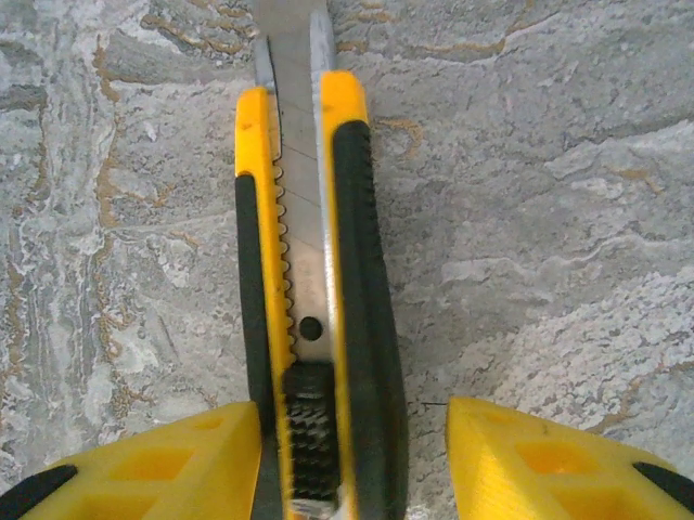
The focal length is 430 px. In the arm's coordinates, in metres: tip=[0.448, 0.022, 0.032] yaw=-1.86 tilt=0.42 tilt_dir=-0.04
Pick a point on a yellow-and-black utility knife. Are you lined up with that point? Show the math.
Yellow-and-black utility knife: at (319, 327)
Spot straight below the gripper: (353, 420)
Error right in the picture ≈ -0.007 m
Error up in the picture ≈ 0.021 m
Picture right, in the arm's axes = (cos(yaw), sin(yaw)) = (cos(-1.86), sin(-1.86)) = (-0.285, -0.958)
Picture up, in the arm's axes = (-sin(yaw), cos(yaw)) = (0.958, -0.285)
Move = error right * picture right + error up * picture up = -0.007 * (-0.285, -0.958) + 0.021 * (0.958, -0.285) = (0.022, 0.001) m
Goal = tip + move = (0.448, 0.022) + (0.022, 0.001) = (0.470, 0.023) m
Distance to move = sqrt(0.022^2 + 0.001^2) = 0.022 m
Lined up (within 0.02 m)? 0.022 >= 0.02, so no
